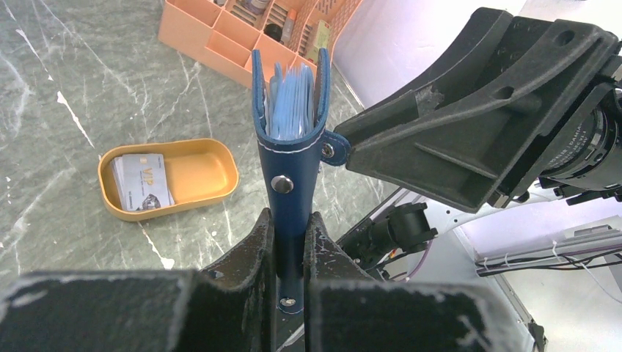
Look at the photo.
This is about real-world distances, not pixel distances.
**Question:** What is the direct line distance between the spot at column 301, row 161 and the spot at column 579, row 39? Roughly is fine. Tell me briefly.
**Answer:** 137 mm or so.

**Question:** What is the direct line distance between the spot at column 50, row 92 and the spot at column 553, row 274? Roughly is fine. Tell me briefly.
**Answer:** 1233 mm or so.

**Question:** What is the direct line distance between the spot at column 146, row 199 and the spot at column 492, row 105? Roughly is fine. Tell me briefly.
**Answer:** 435 mm or so.

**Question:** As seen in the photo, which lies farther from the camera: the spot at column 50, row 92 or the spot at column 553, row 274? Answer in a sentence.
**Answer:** I'd go with the spot at column 553, row 274.

